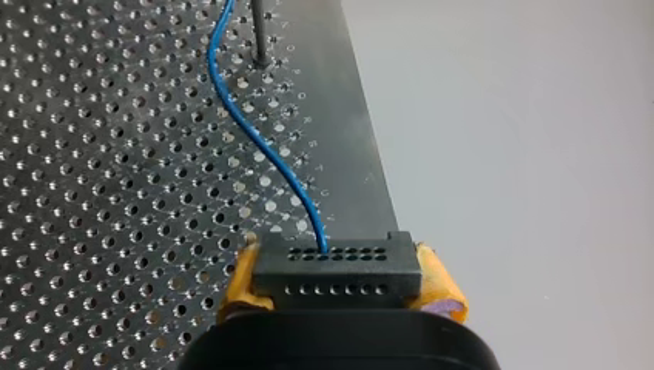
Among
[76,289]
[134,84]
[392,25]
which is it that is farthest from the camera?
[392,25]

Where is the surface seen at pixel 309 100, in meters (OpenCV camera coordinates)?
(-0.016, -0.077, 0.368)

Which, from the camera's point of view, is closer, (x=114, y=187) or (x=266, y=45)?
(x=114, y=187)

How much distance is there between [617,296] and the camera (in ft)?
1.248

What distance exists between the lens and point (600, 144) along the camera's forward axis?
0.393 meters

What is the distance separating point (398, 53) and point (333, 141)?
0.307 feet

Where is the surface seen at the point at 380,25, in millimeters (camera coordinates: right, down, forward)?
(42, -142, 384)

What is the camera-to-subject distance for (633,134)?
39.9cm

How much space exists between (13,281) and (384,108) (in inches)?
12.03

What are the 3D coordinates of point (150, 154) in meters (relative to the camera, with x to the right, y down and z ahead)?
(-0.136, -0.033, 0.355)

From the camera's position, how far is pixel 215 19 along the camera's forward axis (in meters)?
0.370

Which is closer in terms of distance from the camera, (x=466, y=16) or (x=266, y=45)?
(x=266, y=45)

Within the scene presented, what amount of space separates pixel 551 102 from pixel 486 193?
98mm

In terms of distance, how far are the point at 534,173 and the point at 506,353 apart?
14.7cm

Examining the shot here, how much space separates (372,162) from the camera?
36.5cm

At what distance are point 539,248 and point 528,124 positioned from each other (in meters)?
0.103

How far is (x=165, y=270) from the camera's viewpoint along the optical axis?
0.341 m

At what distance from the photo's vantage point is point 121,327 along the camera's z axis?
335mm

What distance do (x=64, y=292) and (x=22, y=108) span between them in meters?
0.141

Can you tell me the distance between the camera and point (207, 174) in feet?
1.156

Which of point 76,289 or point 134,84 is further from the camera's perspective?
point 134,84

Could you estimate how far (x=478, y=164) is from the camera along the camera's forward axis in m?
0.379

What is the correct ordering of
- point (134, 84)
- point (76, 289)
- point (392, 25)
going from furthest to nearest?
point (392, 25)
point (134, 84)
point (76, 289)
